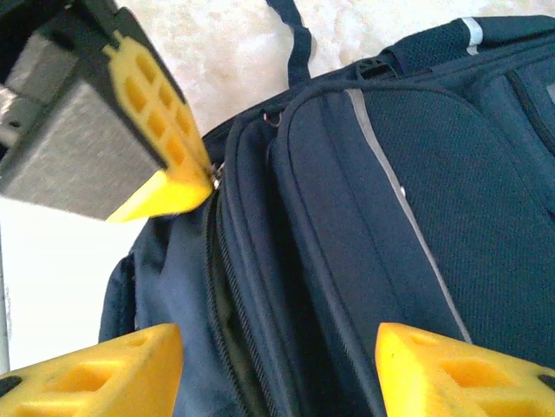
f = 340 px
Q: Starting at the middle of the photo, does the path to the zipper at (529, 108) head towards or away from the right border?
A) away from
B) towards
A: B) towards
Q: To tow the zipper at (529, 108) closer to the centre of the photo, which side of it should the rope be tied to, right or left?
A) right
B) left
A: B) left
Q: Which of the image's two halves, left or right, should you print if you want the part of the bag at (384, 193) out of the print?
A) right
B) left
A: B) left
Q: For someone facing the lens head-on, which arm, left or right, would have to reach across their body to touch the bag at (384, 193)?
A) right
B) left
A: A) right
